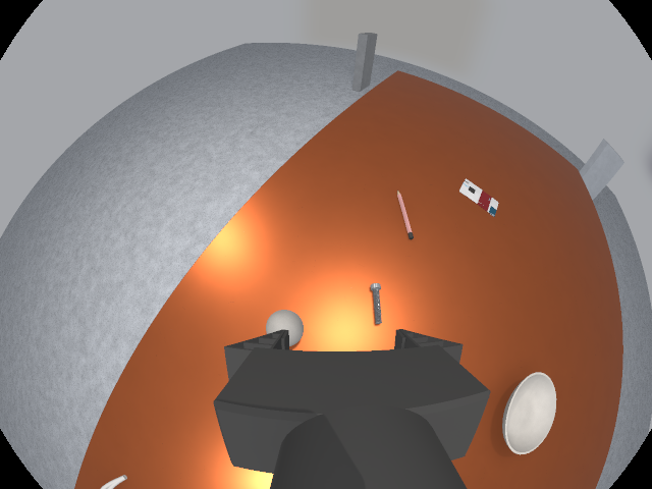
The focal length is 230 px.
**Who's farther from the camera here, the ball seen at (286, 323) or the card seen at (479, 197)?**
card

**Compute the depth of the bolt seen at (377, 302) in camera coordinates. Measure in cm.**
26.0

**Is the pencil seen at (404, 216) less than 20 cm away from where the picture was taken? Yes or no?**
no

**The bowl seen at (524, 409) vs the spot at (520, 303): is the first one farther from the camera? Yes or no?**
no

